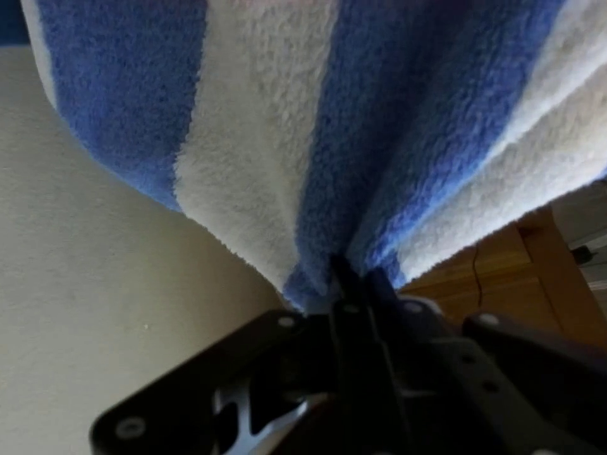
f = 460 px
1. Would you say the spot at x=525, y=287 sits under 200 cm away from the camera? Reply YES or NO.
YES
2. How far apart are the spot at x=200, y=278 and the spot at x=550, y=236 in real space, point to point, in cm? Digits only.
92.0
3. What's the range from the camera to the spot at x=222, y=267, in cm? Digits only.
118.7
